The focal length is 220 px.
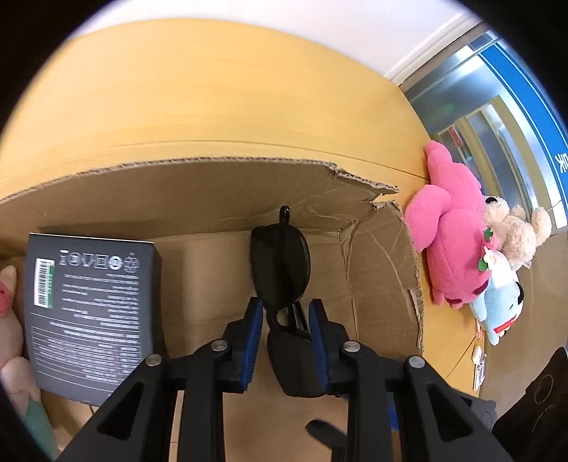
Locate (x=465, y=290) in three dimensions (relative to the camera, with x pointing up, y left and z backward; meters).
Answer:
(-0.062, -0.235, -0.210)

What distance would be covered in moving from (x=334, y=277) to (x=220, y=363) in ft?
0.467

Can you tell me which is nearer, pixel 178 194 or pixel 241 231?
pixel 178 194

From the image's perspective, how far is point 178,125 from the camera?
0.164m

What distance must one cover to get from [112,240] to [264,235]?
10.0 centimetres

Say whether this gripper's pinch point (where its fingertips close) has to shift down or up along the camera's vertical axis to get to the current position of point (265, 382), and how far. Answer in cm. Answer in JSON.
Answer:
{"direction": "down", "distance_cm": 7.3}

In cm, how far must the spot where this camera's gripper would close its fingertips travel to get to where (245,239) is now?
6.0

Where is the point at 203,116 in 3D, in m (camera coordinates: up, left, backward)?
(0.126, 0.083, -0.178)

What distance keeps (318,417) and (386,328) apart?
0.105 meters

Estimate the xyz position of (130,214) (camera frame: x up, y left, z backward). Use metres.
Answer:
(0.017, 0.089, -0.100)

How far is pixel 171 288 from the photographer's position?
0.134 metres

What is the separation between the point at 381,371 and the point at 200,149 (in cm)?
20.0

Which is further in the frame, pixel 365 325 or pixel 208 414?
pixel 365 325

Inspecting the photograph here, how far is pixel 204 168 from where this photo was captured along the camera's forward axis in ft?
0.296

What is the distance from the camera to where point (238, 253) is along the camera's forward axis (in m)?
0.160

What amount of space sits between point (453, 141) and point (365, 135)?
420 millimetres

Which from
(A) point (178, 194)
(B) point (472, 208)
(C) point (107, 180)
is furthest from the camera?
(B) point (472, 208)

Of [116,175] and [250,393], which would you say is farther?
[250,393]

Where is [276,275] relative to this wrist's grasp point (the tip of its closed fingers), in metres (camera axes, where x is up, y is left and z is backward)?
(0.014, 0.007, -0.010)

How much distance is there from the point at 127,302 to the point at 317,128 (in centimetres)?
26.0

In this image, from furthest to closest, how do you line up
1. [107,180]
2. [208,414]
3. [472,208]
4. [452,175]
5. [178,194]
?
[452,175]
[472,208]
[178,194]
[107,180]
[208,414]

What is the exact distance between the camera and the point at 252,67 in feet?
0.746

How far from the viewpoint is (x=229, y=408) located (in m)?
0.127

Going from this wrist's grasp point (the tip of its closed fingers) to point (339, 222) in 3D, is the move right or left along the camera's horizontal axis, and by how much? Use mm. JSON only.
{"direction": "right", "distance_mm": 47}

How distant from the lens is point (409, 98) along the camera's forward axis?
19.90 inches

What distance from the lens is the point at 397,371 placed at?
0.212 ft

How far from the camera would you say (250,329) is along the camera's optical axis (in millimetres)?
90
